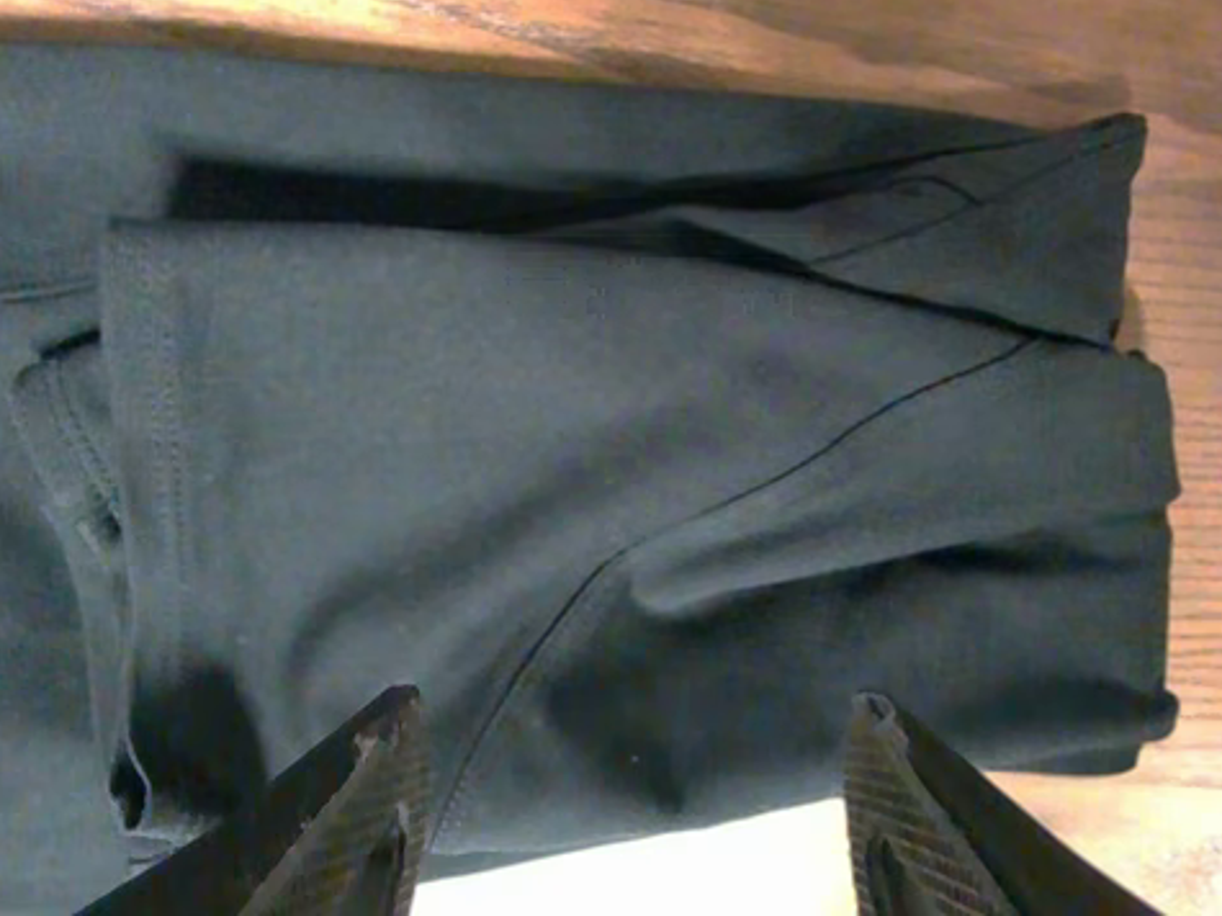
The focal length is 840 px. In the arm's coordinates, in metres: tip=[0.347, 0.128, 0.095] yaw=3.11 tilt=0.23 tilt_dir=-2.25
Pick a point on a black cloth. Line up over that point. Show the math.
Black cloth: at (585, 405)
Spot straight below the gripper: (585, 520)
Offset right in the picture ≈ 0.000 m
Offset up in the picture ≈ 0.025 m
Picture right, in the arm's axes = (cos(yaw), sin(yaw)) = (cos(3.11), sin(3.11)) = (-1.000, 0.032)
Picture up, in the arm's axes = (-sin(yaw), cos(yaw)) = (-0.032, -1.000)
Move = offset right × picture right + offset up × picture up = 0.000 × (-1.000, 0.032) + 0.025 × (-0.032, -1.000) = (-0.001, -0.025) m
New position = tip + move = (0.347, 0.128) + (-0.001, -0.025) = (0.346, 0.103) m
Distance to move = √((-0.001)² + (-0.025)²) = 0.025 m
Already lined up (within 0.02 m)? 0.025 ≥ 0.02, so no
